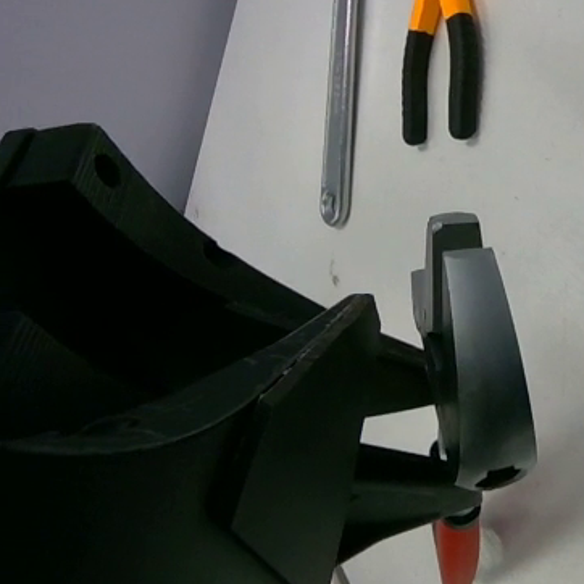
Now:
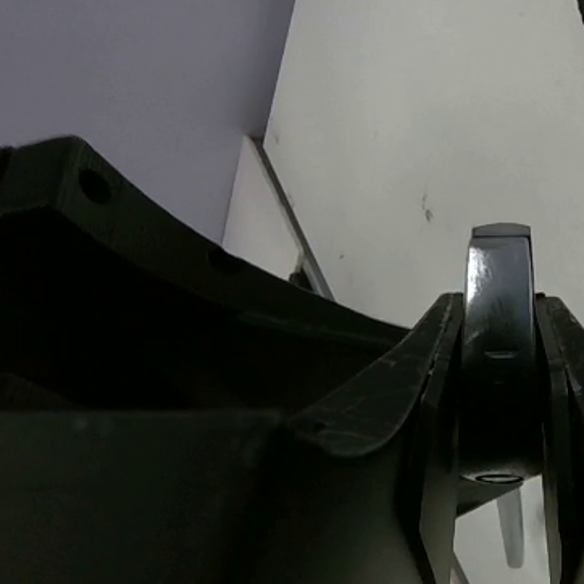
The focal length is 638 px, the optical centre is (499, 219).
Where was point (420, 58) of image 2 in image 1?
[327, 137]
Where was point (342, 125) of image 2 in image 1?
[259, 197]
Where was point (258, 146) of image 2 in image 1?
hidden
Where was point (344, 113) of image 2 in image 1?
[260, 186]
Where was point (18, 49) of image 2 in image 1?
out of view
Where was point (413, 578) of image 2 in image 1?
on the gripper
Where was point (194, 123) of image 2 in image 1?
hidden
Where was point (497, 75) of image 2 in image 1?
[392, 151]
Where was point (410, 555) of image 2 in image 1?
on the gripper
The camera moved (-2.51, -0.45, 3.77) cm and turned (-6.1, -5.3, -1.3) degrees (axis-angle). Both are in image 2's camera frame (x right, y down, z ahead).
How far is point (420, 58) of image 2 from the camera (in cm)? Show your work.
Same point in image 1: (327, 137)
Lens distortion: small
Corrected for the turn = (327, 137) rotated by (6.1, 5.3, 1.3) degrees = (389, 66)
Shift in x = 389 − 420 = -31 px
Pixels from centre = 389 − 499 = -110 px
Depth = (focal length × move right − pixels from centre × move ahead) / shift = (638 × (-2.51) − (-110) × 3.77) / (-31) = (-1601.38 − (-414.7)) / (-31) = -1186.68 / (-31) = 38.3 cm
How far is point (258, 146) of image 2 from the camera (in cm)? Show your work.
Same point in image 1: hidden, so can't triangulate
Depth ≈ 63.5 cm
